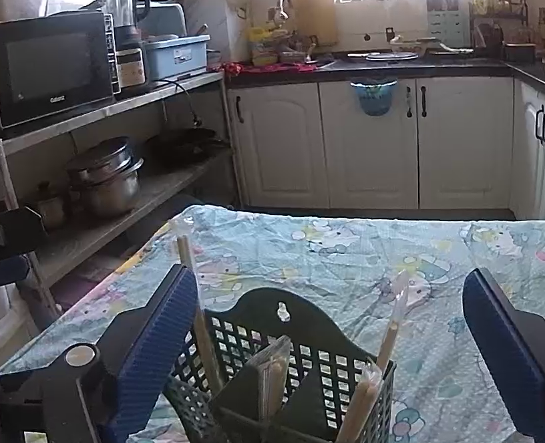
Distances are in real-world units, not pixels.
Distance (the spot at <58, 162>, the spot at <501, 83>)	1.72 m
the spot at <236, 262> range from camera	0.64 m
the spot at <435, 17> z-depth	1.77 m
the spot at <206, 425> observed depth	0.31 m
